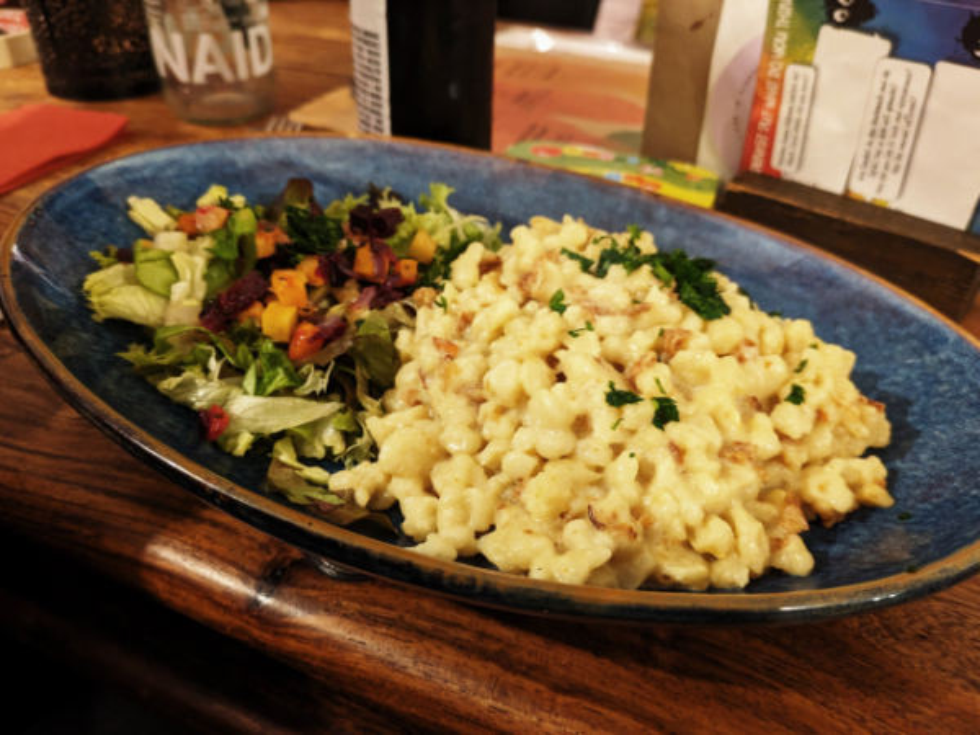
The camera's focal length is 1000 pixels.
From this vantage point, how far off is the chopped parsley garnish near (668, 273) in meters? approx. 0.313 m
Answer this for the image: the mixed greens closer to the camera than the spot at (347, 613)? no
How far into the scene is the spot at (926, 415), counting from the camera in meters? approx. 0.296 m
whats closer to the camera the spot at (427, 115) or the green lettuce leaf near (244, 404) the green lettuce leaf near (244, 404)
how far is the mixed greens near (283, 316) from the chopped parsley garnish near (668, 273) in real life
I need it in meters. approx. 0.121 m
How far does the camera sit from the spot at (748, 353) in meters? approx. 0.296 m
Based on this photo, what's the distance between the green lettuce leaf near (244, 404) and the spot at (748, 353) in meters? approx. 0.149 m
